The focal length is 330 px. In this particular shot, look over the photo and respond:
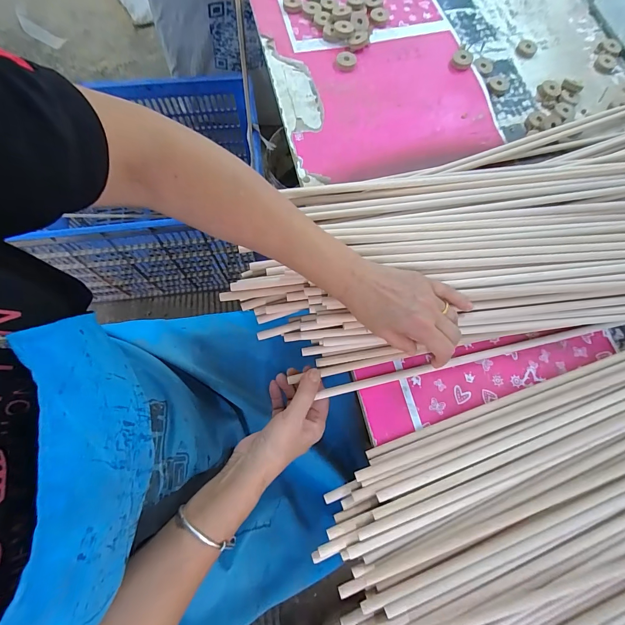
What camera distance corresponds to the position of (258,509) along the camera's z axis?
450mm

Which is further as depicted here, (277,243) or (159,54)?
(159,54)

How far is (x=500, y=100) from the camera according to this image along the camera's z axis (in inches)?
22.26

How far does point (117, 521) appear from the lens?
21.3 centimetres

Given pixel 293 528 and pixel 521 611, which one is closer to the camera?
pixel 521 611

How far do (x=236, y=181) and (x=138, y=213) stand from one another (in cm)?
56.7

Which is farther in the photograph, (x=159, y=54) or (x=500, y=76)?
(x=159, y=54)

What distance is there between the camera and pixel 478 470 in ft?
1.172

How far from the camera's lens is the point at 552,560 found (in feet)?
1.086

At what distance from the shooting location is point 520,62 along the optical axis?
59.7 cm

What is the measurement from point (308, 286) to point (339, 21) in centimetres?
51.0

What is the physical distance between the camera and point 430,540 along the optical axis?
33.4 centimetres

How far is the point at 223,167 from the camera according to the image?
0.285 metres

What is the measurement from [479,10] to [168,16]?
77.8 cm

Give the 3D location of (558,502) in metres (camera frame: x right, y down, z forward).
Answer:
(0.261, 0.202, 0.351)

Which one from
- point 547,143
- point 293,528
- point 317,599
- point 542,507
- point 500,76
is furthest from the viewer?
point 317,599

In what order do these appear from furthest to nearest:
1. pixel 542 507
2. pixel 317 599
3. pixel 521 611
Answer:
pixel 317 599 → pixel 542 507 → pixel 521 611

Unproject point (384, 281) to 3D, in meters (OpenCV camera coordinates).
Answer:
(0.075, -0.032, 0.343)

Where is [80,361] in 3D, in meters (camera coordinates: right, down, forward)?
(-0.163, 0.034, 0.232)

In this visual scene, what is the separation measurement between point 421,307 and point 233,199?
0.687ft

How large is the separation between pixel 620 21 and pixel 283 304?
2.758 ft

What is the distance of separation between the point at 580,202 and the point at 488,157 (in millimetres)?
141

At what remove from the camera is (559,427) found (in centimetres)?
37.4
